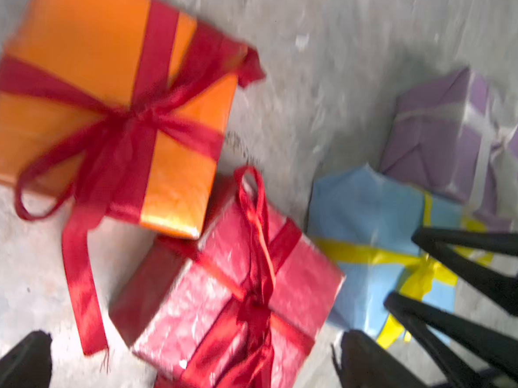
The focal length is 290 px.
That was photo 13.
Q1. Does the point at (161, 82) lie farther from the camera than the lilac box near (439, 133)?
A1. no

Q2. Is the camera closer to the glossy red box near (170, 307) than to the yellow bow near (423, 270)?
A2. yes

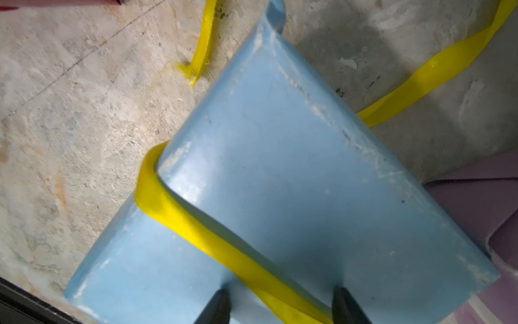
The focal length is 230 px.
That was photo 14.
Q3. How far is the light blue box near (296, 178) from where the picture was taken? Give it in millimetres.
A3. 80

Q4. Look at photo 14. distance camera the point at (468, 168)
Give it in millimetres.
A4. 146

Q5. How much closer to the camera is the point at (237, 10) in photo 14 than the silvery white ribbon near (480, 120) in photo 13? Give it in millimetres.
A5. 240

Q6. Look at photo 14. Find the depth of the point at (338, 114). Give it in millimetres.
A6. 74

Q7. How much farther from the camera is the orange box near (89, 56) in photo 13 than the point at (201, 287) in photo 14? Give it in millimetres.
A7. 57

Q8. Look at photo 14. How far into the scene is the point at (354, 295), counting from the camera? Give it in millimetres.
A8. 92

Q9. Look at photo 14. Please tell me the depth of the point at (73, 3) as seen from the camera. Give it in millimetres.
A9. 137

